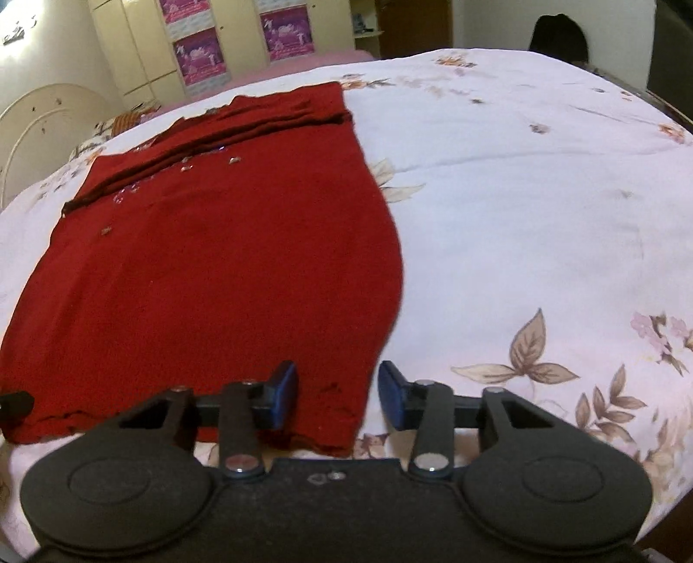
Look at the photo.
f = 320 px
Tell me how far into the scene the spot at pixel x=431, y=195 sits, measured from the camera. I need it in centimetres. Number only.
23.2

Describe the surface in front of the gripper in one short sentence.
It is a bed covered with a white sheet that has a floral print.

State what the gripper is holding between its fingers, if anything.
Nothing, the fingers are open

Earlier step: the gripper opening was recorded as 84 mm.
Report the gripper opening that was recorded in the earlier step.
84 mm

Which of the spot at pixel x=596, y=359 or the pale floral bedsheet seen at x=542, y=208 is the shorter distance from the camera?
spot at pixel x=596, y=359

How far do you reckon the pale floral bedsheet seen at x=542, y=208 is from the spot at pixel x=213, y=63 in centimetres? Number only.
285.1

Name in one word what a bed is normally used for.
Sleeping

